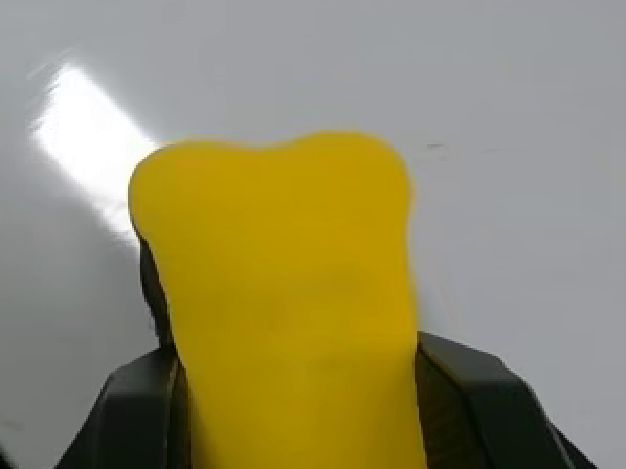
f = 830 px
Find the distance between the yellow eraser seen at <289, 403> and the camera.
~9.2 centimeters
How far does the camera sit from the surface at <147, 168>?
~10.4 centimeters
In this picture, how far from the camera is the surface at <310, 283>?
~9.9 centimeters
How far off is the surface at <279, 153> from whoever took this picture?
~10.8 centimeters
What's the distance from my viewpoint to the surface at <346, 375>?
~9.4 centimeters
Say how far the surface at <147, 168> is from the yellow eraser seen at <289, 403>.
~3.5 centimeters
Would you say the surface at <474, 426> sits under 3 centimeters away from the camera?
no
